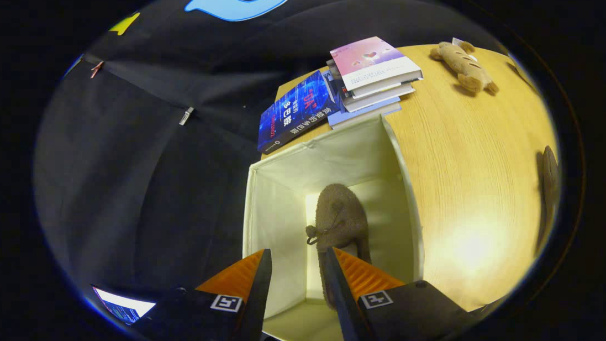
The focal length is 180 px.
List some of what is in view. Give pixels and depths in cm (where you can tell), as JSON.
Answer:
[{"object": "plush toy", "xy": [465, 65]}, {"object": "blue book", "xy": [296, 112], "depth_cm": 44.4}, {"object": "cream fabric storage box", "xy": [272, 217], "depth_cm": 25.8}, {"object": "brown suede shoe", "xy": [339, 217]}]

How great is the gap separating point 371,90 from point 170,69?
87.0 centimetres

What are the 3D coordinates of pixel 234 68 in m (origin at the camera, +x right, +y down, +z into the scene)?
(-0.298, -0.526, 0.643)

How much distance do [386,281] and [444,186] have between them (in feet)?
0.824

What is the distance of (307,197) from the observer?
35.5 centimetres

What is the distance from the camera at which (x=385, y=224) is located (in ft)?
0.870

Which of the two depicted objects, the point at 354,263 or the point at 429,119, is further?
the point at 429,119

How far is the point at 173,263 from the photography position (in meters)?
0.547

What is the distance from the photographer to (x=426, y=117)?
0.300m

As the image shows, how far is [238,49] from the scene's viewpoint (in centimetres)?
53.2

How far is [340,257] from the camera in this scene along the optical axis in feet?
0.400

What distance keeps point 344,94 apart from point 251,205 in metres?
0.321

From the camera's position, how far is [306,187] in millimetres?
322

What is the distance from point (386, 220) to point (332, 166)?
14.0 centimetres

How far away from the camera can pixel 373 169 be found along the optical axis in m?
0.267

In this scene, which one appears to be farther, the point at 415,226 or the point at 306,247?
the point at 306,247

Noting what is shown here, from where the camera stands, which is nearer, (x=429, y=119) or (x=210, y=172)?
(x=429, y=119)

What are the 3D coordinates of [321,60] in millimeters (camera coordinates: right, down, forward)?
(76, -512, 604)
